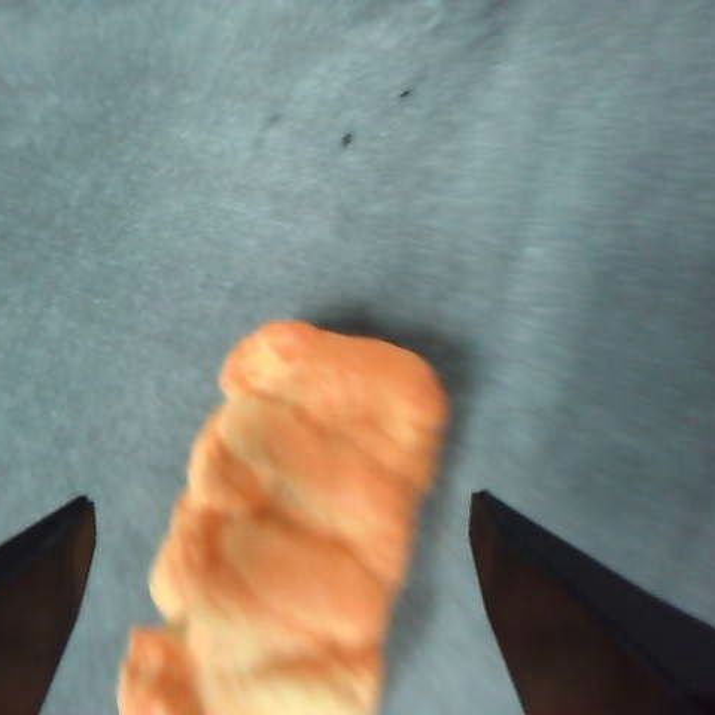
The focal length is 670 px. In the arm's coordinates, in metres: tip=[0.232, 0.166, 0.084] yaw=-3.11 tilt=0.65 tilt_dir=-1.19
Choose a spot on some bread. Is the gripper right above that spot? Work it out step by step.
Bread: pixel (292, 514)
Where the gripper would land: (316, 517)
Error right in the picture ≈ -0.006 m
Error up in the picture ≈ 0.000 m
Picture right, in the arm's axes = (cos(yaw), sin(yaw)) = (cos(-3.11), sin(-3.11)) = (-1.000, -0.032)
Picture up, in the arm's axes = (-sin(yaw), cos(yaw)) = (0.032, -1.000)
Move = error right × picture right + error up × picture up = -0.006 × (-1.000, -0.032) + 0.000 × (0.032, -1.000) = (0.006, 0.000) m
Target = tip + move = (0.232, 0.166) + (0.006, 0.000) = (0.238, 0.166) m
Length of the move = √(0.006² + 0.000²) = 0.006 m
Lined up (within 0.02 m)? 0.006 < 0.02, so yes
